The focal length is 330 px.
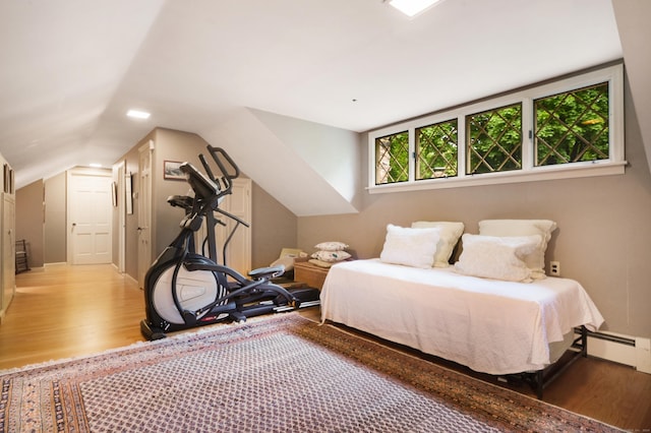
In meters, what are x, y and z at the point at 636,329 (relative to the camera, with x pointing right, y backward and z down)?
(2.21, -2.37, 0.81)

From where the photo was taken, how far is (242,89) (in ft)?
10.3

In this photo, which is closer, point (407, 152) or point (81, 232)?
point (407, 152)

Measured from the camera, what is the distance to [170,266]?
2934mm

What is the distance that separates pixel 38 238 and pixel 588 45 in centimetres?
909

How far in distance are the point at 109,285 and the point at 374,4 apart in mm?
5417

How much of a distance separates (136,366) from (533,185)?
3434mm

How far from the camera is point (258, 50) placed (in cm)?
240

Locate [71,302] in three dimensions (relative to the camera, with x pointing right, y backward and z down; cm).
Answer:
(-310, -406, 105)

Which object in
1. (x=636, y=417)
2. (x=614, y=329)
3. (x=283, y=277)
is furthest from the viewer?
(x=283, y=277)

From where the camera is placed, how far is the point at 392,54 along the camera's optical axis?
8.02ft

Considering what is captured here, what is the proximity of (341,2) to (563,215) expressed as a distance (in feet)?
7.77

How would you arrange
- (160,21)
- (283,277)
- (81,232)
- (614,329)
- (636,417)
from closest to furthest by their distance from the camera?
1. (636,417)
2. (160,21)
3. (614,329)
4. (283,277)
5. (81,232)

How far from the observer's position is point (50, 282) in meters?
5.44

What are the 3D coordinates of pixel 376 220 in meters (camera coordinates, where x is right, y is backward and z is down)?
(0.67, -4.35, 0.05)

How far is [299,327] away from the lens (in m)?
3.12

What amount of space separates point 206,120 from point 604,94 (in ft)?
13.0

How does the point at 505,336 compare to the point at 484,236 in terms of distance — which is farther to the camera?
the point at 484,236

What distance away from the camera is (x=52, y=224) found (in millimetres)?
7445

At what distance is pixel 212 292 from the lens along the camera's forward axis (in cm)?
316

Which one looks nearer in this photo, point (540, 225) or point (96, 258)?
point (540, 225)

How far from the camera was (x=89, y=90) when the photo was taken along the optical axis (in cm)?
294

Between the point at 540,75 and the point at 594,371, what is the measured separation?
2.29 metres
